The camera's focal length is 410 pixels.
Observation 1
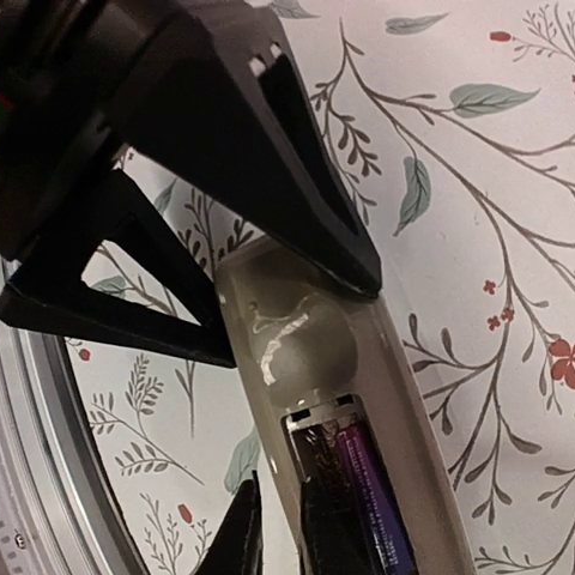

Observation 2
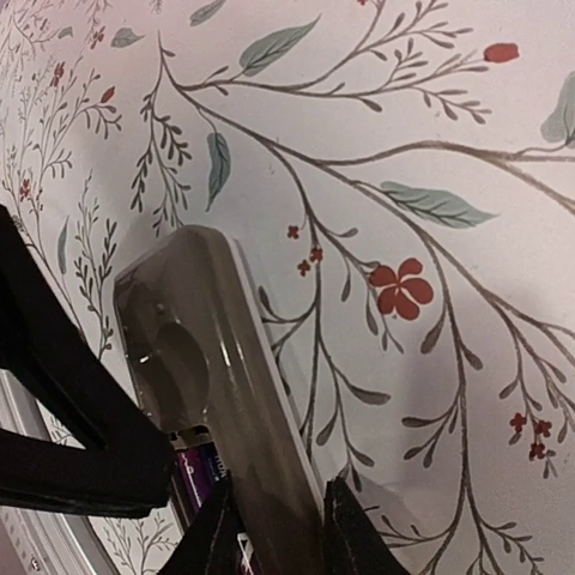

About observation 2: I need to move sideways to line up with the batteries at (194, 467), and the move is 2.3 cm left.
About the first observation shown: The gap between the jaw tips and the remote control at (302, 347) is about 3.9 cm.
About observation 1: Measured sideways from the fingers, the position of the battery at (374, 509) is 2.4 cm right.
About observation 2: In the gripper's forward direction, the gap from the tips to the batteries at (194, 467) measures 0.9 cm.
